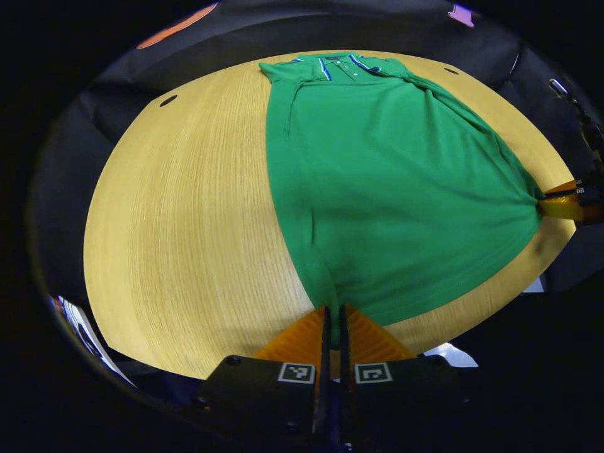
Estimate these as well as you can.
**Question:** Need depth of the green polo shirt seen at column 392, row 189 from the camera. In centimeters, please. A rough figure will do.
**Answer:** About 16 centimeters from the camera.

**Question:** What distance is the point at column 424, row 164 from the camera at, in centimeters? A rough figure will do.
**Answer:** Somewhere near 16 centimeters.

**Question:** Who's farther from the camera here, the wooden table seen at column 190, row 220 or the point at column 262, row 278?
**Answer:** I'd go with the wooden table seen at column 190, row 220.

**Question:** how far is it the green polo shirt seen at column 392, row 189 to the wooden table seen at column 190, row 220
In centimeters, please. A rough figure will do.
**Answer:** Around 19 centimeters, point to point.

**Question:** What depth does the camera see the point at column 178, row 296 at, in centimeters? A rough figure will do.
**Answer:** The camera is 15 centimeters from the point at column 178, row 296.

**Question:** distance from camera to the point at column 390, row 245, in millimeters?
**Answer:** I'd estimate 140 millimeters.

